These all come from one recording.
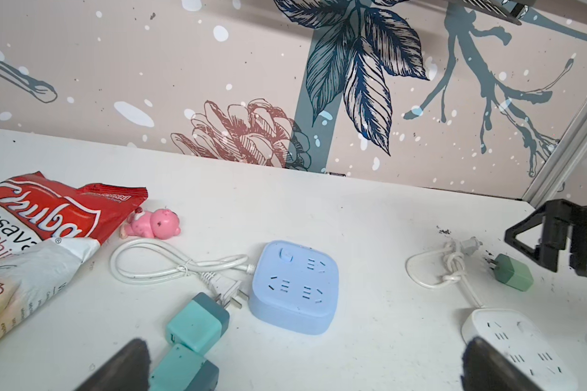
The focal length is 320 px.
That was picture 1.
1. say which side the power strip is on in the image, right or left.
Right
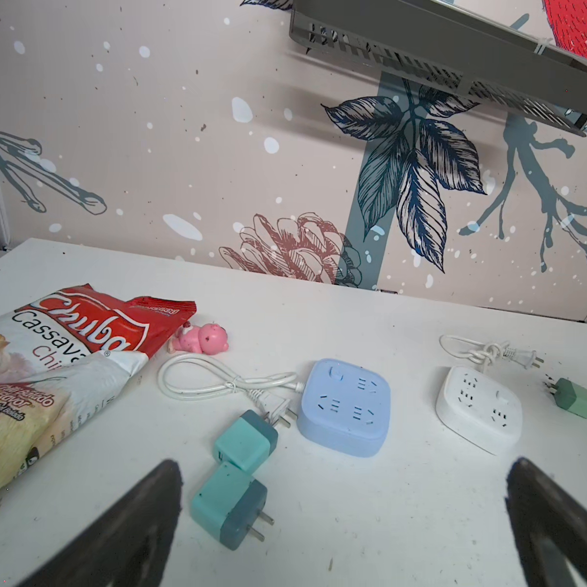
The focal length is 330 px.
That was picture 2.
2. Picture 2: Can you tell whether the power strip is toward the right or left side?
Right
